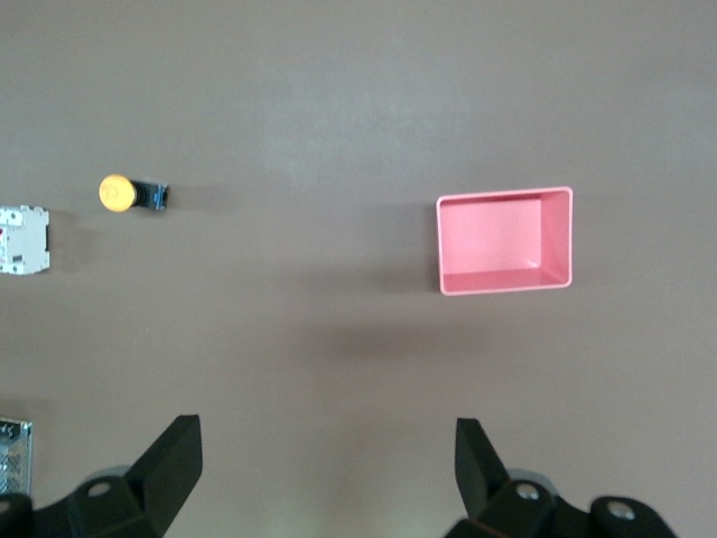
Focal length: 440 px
Where's the yellow button relative to you, gripper frame, all three ways? Measure in cm.
Answer: left by 24.9, up by 10.8, forward by 31.8
In the tool frame, where vertically is the pink bin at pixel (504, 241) compared with the gripper's line of pointing? Measure in cm.
Answer: up by 5.2
Relative to the gripper, is the pink bin on the left? Return a boolean.
Answer: false
How far to go forward till I'm level with the pink bin? Measure in cm.
Answer: 37.8
